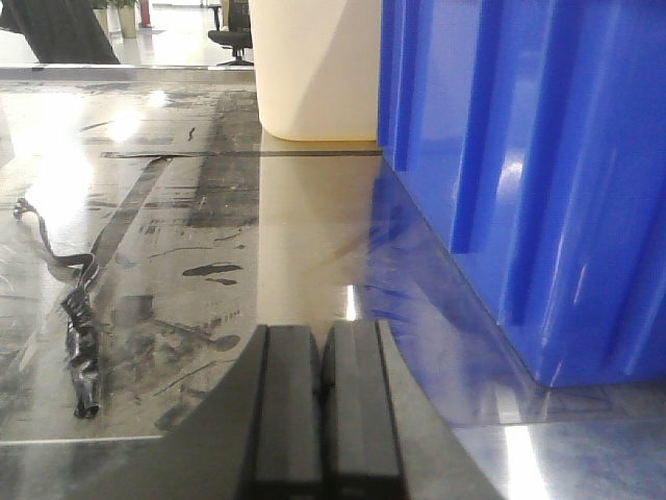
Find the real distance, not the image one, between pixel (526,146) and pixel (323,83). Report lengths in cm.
30.5cm
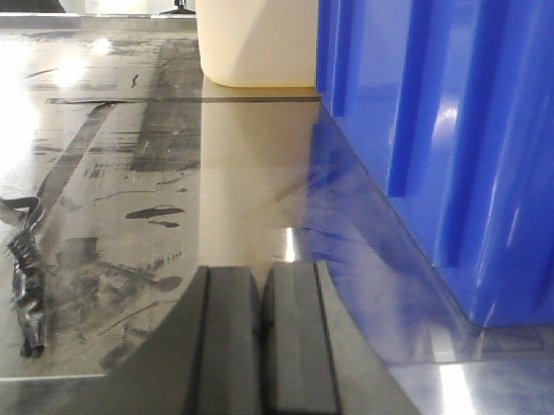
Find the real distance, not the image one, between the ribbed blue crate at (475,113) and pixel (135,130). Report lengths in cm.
28.0cm
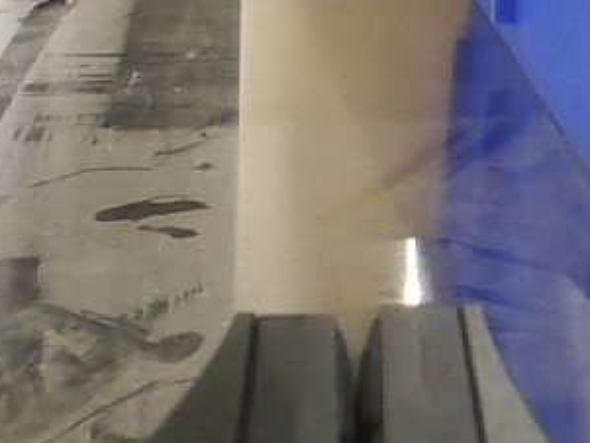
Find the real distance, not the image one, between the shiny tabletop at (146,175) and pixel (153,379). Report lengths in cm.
9.6cm
